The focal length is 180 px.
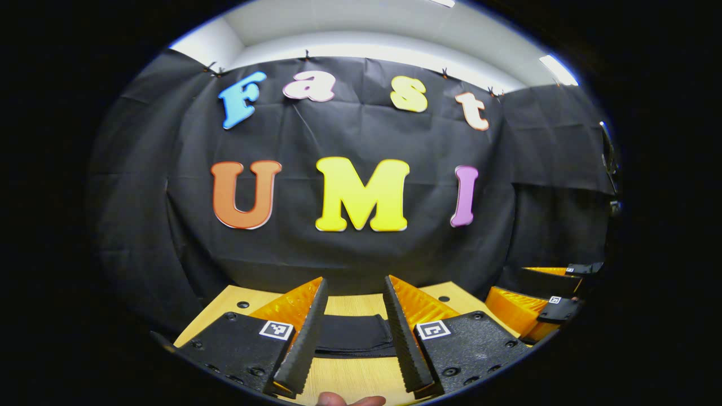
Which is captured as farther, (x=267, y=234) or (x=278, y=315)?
(x=267, y=234)

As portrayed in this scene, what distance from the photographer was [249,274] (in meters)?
0.477

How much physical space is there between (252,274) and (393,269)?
1.540 feet

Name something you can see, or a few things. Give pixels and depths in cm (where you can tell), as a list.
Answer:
- dark jeans [353, 338]
- black cloth wall [361, 254]: 52.7 cm
- wooden table [350, 381]

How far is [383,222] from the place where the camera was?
52.5 cm

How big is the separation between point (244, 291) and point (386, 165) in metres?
0.703

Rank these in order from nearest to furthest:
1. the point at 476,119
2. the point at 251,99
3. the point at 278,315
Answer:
1. the point at 278,315
2. the point at 251,99
3. the point at 476,119

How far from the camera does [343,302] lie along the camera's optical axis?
53.5 centimetres

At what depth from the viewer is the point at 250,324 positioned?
0.054 metres

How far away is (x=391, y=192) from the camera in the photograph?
20.21 inches

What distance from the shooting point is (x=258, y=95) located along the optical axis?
41.0 centimetres

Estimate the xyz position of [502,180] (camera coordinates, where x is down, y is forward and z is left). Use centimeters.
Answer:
(-11.2, 53.9, -55.7)

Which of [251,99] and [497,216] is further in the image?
[497,216]

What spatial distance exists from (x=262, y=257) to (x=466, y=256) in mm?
724

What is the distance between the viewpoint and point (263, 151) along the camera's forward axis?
0.446 meters

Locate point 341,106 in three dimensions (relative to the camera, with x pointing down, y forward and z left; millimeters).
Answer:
(-336, 459, 55)

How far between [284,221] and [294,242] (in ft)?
0.244

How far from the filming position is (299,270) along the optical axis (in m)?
0.497
